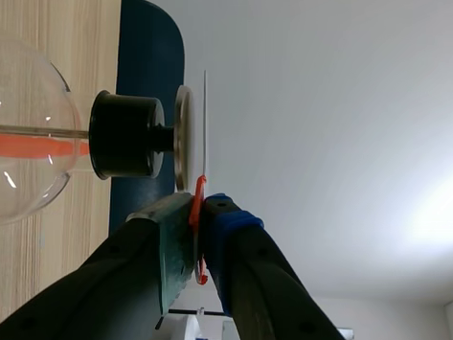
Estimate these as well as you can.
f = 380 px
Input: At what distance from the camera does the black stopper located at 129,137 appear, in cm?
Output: 14.9 cm
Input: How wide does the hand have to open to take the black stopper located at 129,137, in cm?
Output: 3.3 cm
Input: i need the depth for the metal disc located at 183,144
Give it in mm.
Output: 151 mm
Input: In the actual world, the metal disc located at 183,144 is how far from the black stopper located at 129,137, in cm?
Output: 2.1 cm
